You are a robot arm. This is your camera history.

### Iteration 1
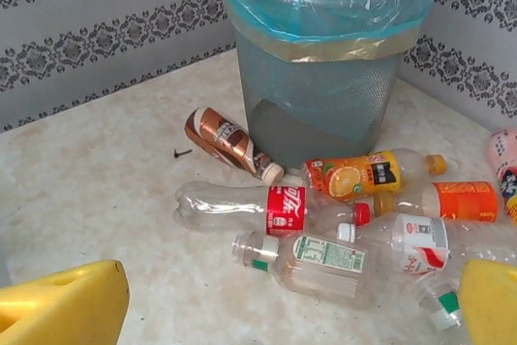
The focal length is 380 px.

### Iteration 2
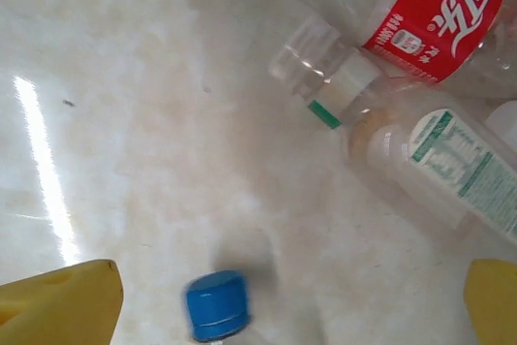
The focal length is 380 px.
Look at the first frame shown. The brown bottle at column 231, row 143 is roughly 2in across.
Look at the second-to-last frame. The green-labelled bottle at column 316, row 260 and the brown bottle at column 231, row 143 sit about 9in from each other.
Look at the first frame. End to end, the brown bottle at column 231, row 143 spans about 7in.
